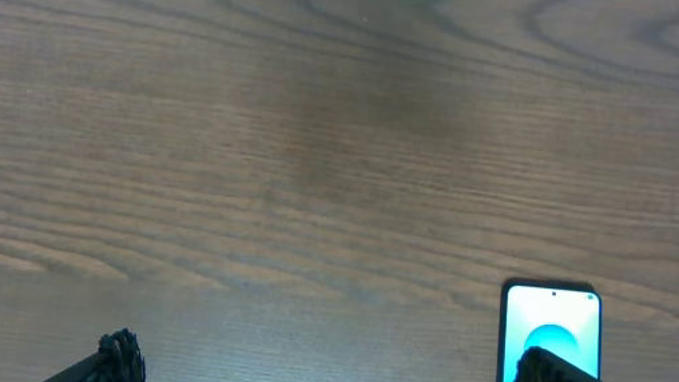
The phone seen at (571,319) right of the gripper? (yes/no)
Yes
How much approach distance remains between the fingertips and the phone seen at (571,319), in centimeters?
18.9 cm
